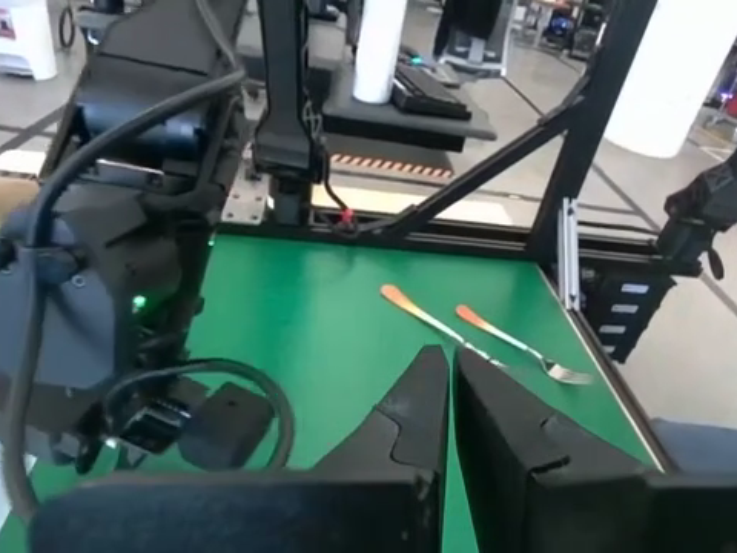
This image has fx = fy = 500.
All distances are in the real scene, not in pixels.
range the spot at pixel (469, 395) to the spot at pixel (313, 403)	37.8 cm.
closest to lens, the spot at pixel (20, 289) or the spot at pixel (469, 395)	The spot at pixel (469, 395).
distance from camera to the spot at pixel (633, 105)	361.6 cm.
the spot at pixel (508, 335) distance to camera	55.9 cm.
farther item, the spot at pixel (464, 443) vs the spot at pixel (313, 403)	The spot at pixel (313, 403).
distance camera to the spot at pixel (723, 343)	201.7 cm.
